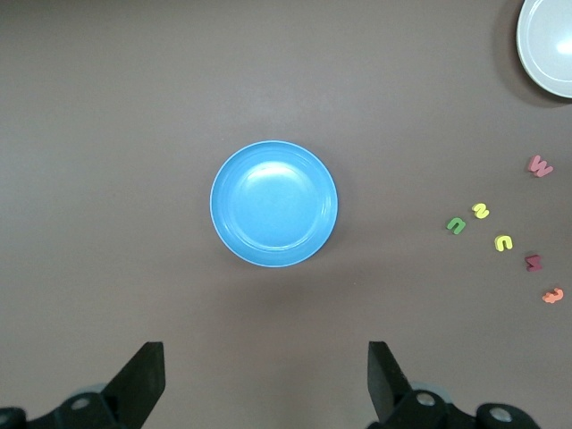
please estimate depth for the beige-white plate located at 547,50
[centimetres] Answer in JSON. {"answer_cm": 51.0}
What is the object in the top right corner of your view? It is a white plate, partly cut off by the edge of the picture.
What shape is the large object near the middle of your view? Round, like a circle
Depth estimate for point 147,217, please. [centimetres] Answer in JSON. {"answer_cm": 56.4}
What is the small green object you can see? It is a small green letter shape, like an n.
